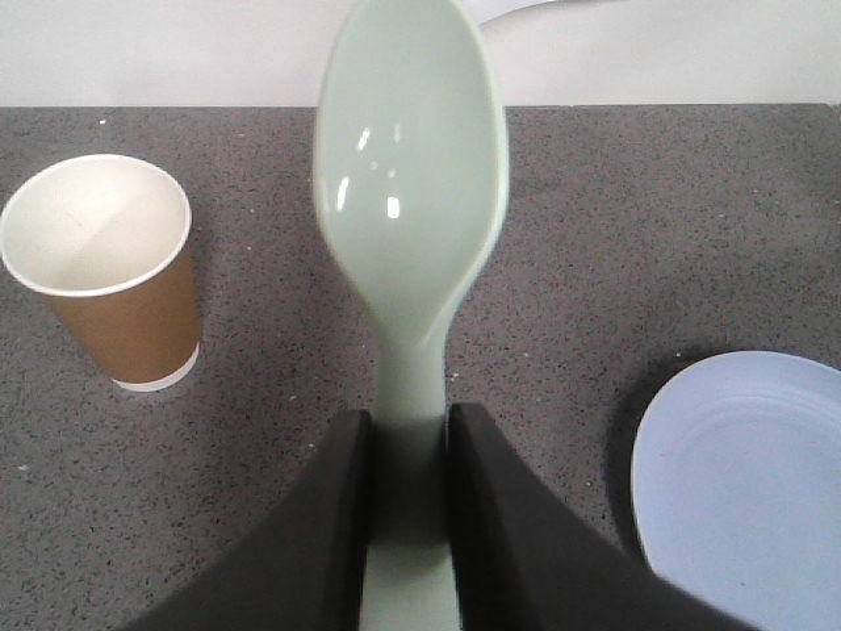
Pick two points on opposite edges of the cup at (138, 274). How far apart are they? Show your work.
Actual span ≈ 12.7 cm
Endpoints: (40, 172), (198, 337)
Apparent span = √((198 - 40)² + (337 - 172)²) = 228 px
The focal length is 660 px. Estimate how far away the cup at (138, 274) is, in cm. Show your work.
Distance from the camera = focal length × actual span / apparent span = 660 × 12.7 / 228 = 36.8 cm
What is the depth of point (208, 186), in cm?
51.1
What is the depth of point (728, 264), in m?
0.527
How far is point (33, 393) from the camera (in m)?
0.401
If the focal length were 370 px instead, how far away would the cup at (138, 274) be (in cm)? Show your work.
Distance from the camera = focal length × actual span / apparent span = 370 × 12.7 / 228 = 20.6 cm
